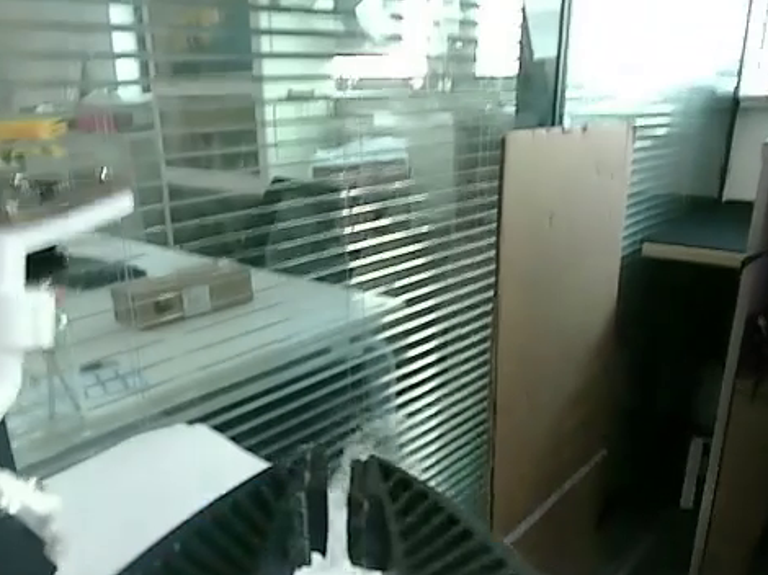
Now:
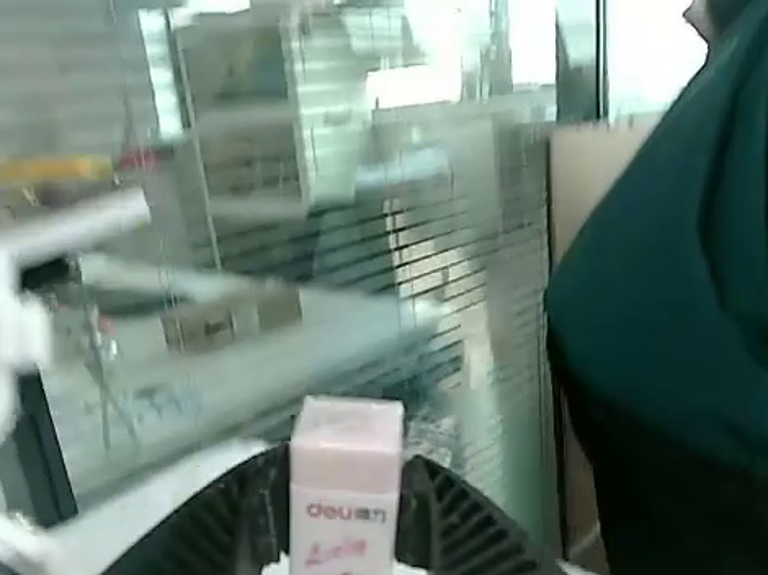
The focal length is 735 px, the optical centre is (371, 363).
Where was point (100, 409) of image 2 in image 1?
[46, 381]
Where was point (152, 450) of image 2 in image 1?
[96, 426]
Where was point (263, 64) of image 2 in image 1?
[229, 36]
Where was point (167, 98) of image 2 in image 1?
[128, 63]
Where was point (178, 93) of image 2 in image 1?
[140, 59]
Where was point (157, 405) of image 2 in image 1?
[103, 381]
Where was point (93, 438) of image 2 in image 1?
[38, 411]
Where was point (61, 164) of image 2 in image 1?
[20, 125]
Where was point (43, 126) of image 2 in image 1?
out of view
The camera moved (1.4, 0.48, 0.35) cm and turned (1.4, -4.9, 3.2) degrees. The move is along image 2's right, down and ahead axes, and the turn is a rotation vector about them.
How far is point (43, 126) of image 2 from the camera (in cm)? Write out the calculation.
In image 1: out of view, so can't triangulate
Depth ≈ 63.0 cm
